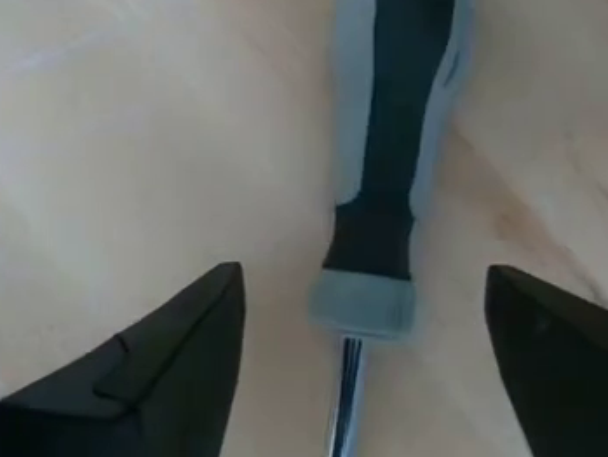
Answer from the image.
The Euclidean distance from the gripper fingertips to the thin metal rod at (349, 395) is 3 cm.
